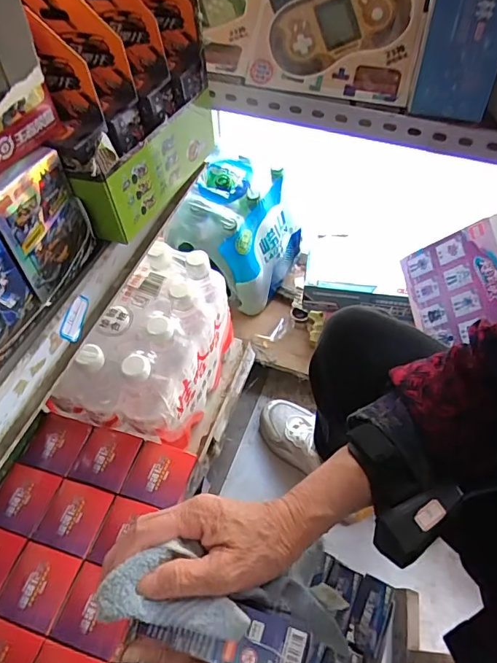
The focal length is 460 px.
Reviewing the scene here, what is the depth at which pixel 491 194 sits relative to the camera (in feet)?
2.37

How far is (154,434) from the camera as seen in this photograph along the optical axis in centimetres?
61.5

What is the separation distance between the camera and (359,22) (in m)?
0.47

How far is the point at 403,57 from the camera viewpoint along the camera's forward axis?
461 mm

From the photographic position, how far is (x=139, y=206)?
414 millimetres

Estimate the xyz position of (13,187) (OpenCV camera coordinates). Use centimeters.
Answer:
(-16.6, -10.2, 32.8)

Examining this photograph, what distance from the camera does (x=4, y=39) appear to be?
0.32 metres

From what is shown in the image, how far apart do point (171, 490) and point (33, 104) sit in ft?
1.38

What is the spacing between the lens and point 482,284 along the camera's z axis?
643mm

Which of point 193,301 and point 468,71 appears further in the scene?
point 193,301

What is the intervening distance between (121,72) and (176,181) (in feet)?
0.35

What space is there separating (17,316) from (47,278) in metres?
0.04

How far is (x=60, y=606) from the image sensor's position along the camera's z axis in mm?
496

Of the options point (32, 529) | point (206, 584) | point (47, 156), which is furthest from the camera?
point (32, 529)

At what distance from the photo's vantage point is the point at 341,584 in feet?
1.79

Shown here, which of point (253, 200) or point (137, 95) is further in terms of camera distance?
point (253, 200)

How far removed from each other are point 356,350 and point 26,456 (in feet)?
1.41

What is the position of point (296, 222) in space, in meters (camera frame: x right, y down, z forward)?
(0.093, -0.210, 0.884)

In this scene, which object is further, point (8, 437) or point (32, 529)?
point (32, 529)

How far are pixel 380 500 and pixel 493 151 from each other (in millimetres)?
350

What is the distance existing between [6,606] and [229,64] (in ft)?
2.02

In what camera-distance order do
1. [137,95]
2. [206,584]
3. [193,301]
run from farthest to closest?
[193,301]
[137,95]
[206,584]

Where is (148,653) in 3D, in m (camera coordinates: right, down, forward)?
(-0.063, 0.202, 0.301)
